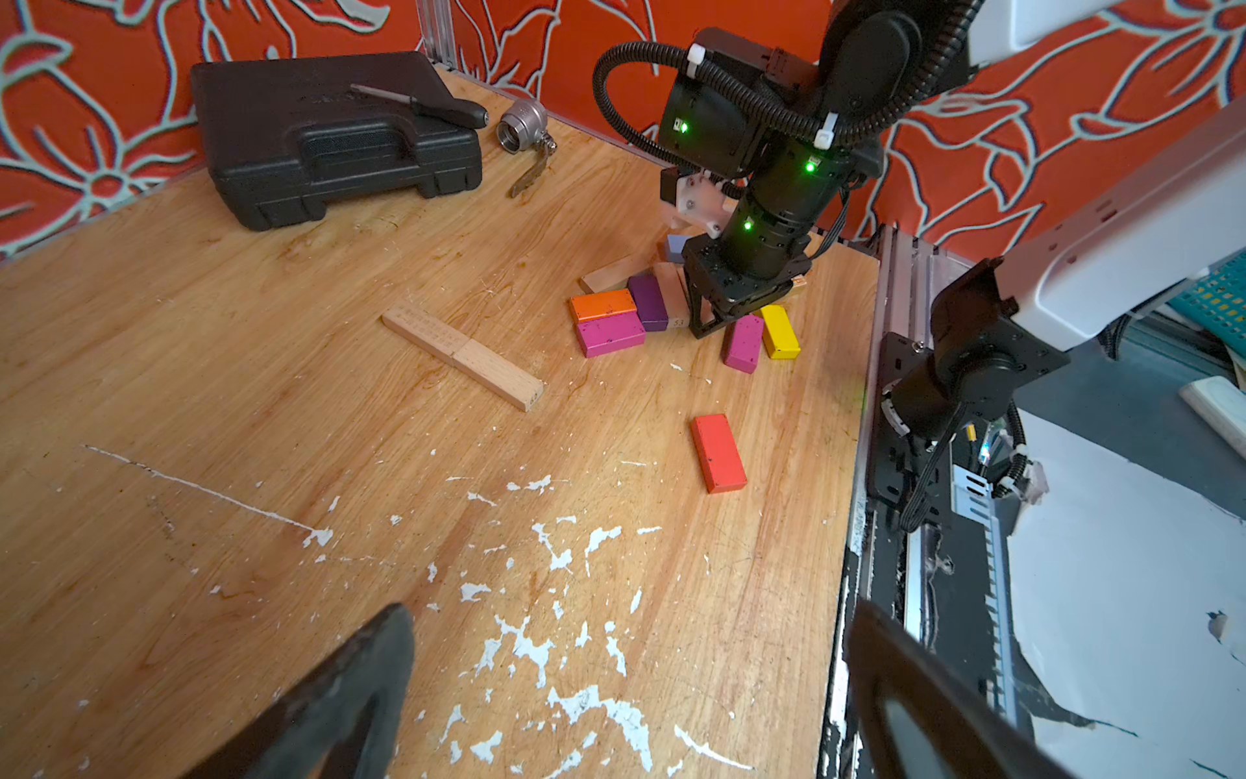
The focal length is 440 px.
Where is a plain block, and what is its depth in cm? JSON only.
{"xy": [711, 431], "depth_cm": 37.2}
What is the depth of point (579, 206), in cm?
52.8
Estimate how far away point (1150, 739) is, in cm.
31.0
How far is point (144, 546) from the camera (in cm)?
27.1
